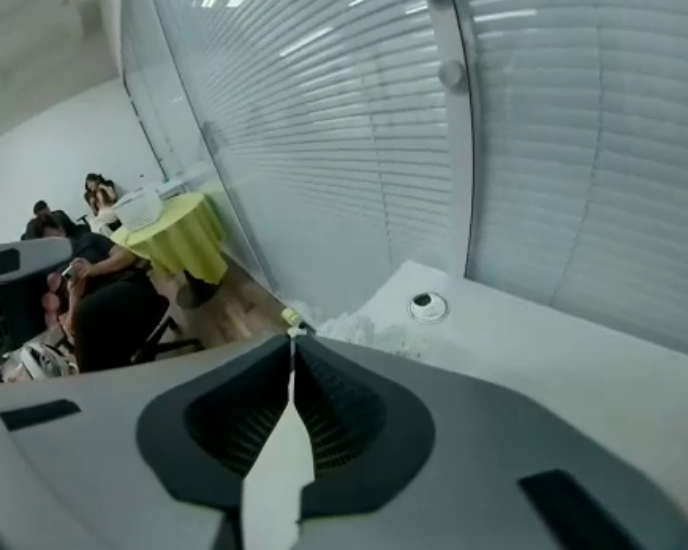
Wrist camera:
What's the range from the camera to the surface at column 283, row 158 in centimeters?
approx. 59.1 cm
what depth is the surface at column 234, row 5 at
In centimeters, please.
approx. 30.1 cm
Which is at a greater distance from the camera, the surface at column 171, row 46 or the surface at column 315, row 124?
the surface at column 171, row 46
Nearer to camera: the surface at column 195, row 168, or the surface at column 209, row 169?
the surface at column 209, row 169
Give the depth of the surface at column 491, row 127 relative to the camera. In centimeters, please.
approx. 26.0 cm
Could you work out the distance between the surface at column 209, row 169 and the surface at column 315, row 124 in centimeters?
approx. 98.0 cm
how far the surface at column 234, row 5 from the surface at column 491, row 127
In centimeters, please.
approx. 62.6 cm
